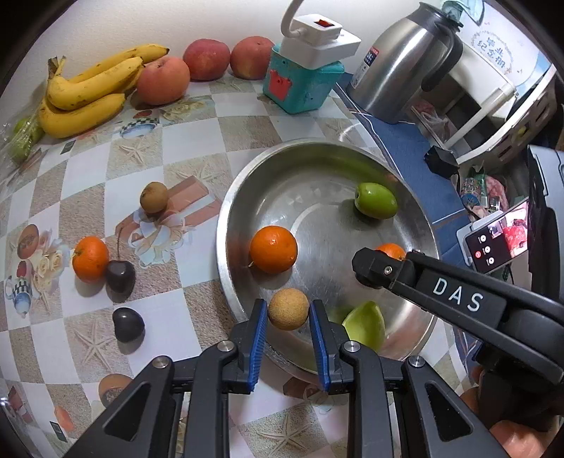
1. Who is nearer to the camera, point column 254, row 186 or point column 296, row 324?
point column 296, row 324
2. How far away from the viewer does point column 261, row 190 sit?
182mm
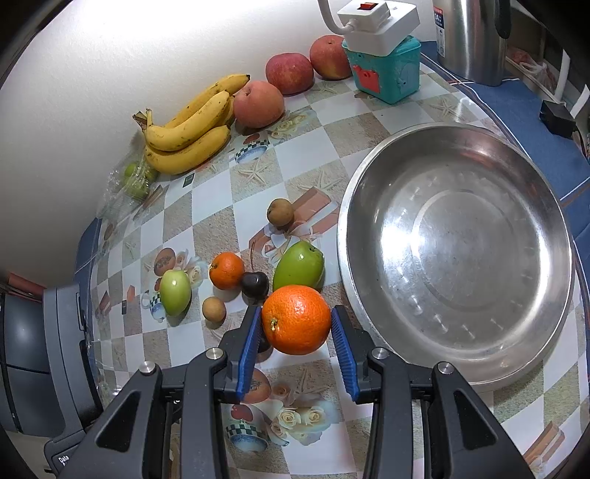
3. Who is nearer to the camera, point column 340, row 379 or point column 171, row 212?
point column 340, row 379
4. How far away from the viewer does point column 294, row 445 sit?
157mm
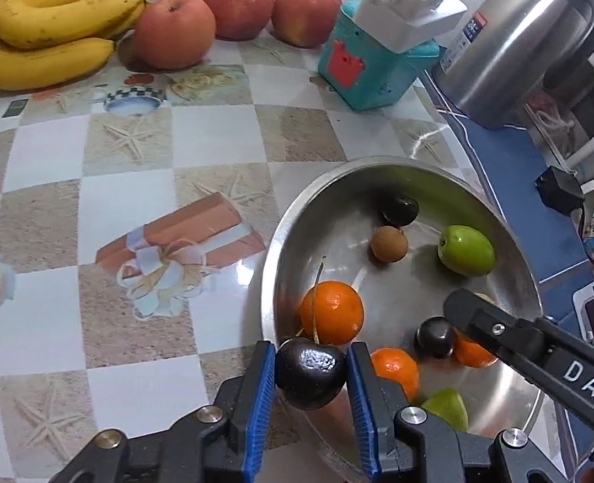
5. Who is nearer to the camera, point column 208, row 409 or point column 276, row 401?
point column 208, row 409
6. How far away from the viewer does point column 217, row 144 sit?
232mm
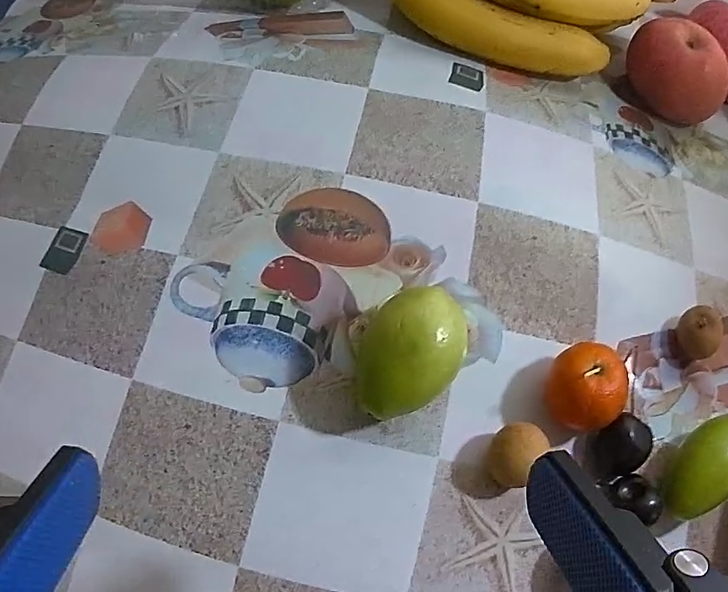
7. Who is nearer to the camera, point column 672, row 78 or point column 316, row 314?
point column 316, row 314
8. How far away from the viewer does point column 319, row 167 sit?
254mm
